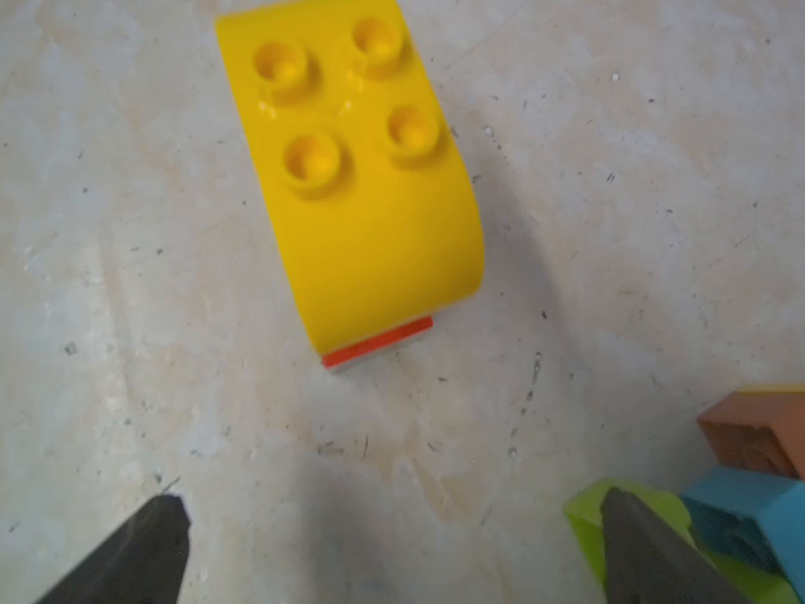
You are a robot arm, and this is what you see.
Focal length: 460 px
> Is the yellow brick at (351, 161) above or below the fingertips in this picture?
The yellow brick at (351, 161) appears above the fingertips in the picture.
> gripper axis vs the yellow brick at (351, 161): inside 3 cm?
nope
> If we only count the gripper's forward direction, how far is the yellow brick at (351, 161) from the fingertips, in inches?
Around 0.3 in to go.
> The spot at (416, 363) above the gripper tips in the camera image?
Yep.
